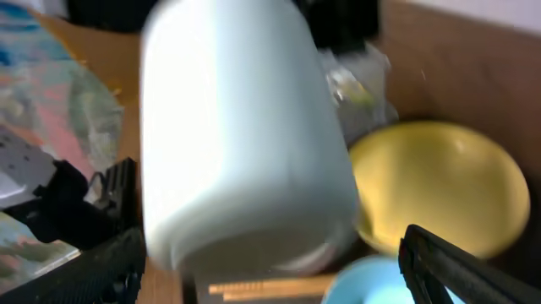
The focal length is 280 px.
- How much up-down offset separates the light-blue bowl @ (368, 283) from the TCP's approach line in the tool frame? Reply in plain English.
- To bring the jaws onto the light-blue bowl @ (368, 283) vertically in the wrist view, the gripper should travel 14.4 centimetres down.
- Depth of the light-blue bowl @ (368, 283) from the viewer? Reply in plain English.
- Looking through the camera, the light-blue bowl @ (368, 283) is about 25.0 centimetres away.
- How far is the light-blue bowl @ (368, 283) displaced sideways from the gripper fingers? Reply in plain English.
- The sideways correction needed to align the end effector with the light-blue bowl @ (368, 283) is 9.2 centimetres right.
